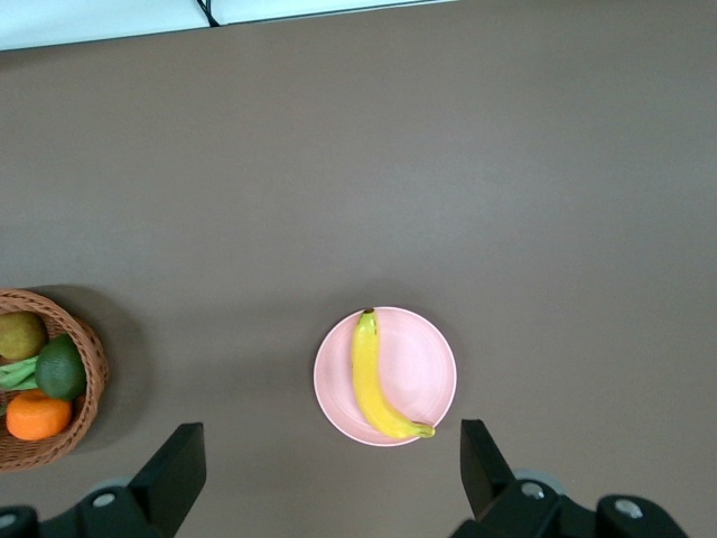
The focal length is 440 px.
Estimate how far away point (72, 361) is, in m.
0.56
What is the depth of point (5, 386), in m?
0.57
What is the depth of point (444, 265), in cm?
61.2
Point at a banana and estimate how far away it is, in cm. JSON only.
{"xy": [375, 388], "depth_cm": 60.0}
